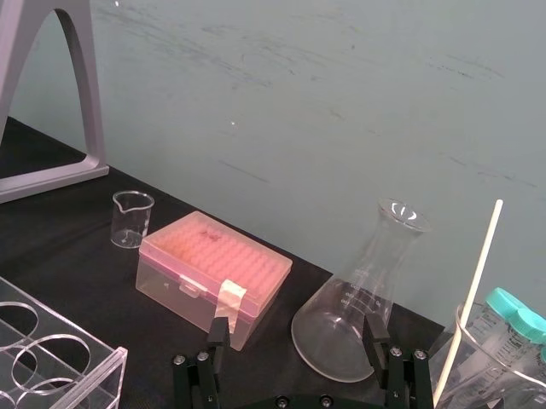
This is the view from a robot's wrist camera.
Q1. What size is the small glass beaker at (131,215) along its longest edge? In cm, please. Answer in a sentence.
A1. The actual length of the small glass beaker at (131,215) is close to 6.1 cm.

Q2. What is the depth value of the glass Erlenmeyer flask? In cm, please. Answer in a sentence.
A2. From where the picture was taken, the glass Erlenmeyer flask is about 29.6 cm away.

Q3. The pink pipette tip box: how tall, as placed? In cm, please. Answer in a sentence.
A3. As it sits, the pink pipette tip box is 5.6 cm tall.

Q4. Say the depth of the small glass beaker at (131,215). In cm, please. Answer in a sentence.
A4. Along the camera's viewing axis, the small glass beaker at (131,215) is 32.8 cm out.

